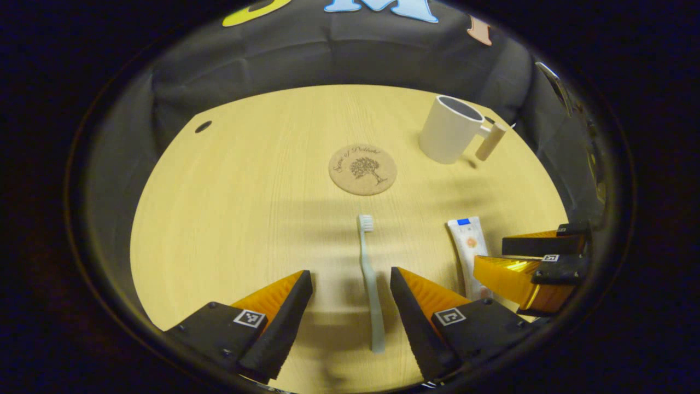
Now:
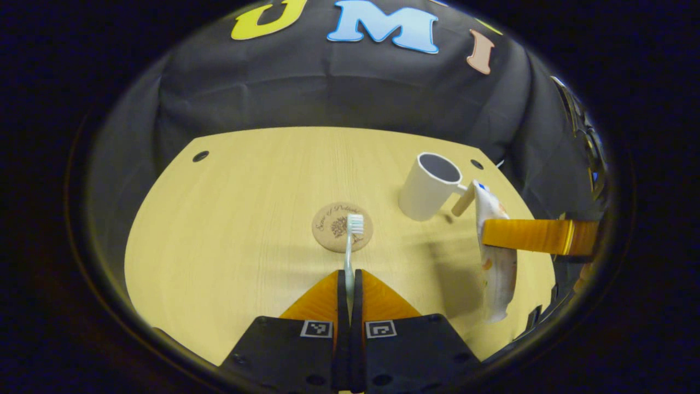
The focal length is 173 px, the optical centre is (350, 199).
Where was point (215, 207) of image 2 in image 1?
[221, 166]
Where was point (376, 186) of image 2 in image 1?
[394, 132]
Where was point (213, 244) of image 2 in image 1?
[218, 204]
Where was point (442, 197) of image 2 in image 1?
[467, 137]
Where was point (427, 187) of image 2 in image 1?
[451, 124]
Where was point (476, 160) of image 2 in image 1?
[490, 117]
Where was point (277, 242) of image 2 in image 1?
[290, 190]
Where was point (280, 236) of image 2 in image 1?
[293, 184]
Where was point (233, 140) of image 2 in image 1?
[237, 108]
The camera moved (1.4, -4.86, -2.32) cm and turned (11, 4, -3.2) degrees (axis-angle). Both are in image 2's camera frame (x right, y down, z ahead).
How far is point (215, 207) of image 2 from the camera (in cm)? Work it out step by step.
Same point in image 1: (221, 166)
Lens distortion: too large to triangulate
Depth by eye ≈ 25.1 cm
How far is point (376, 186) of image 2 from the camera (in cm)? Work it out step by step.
Same point in image 1: (394, 132)
Lens distortion: too large to triangulate
Depth by eye ≈ 33.8 cm
